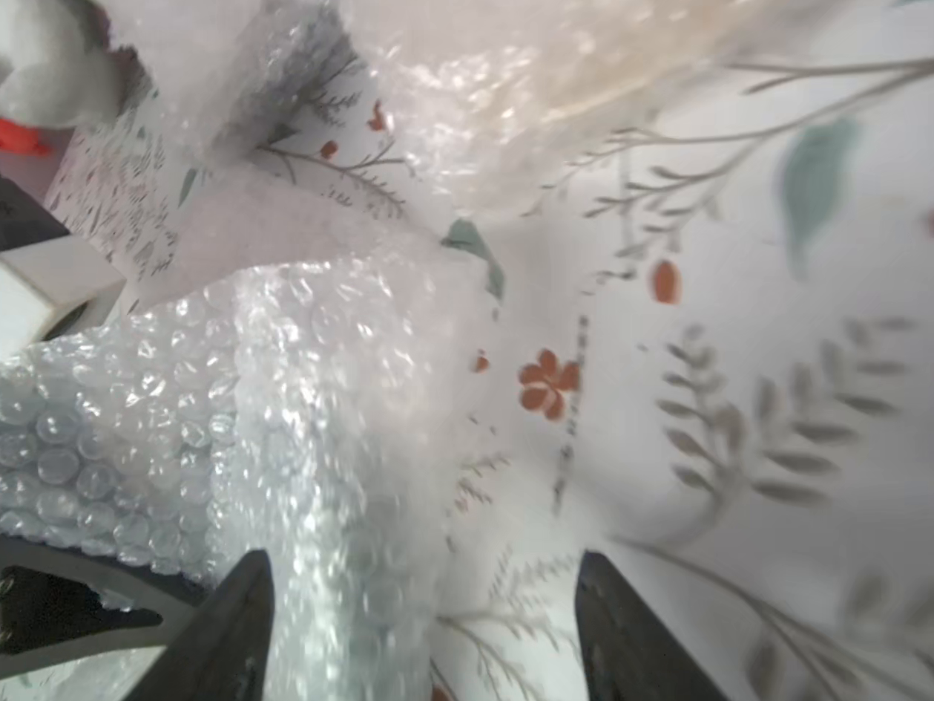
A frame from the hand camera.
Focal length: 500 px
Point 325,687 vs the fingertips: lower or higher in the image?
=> Lower.
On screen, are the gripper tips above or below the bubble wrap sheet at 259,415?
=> Below.
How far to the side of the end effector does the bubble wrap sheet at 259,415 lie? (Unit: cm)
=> left by 4.4
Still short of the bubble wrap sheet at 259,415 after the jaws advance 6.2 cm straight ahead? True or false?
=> False.
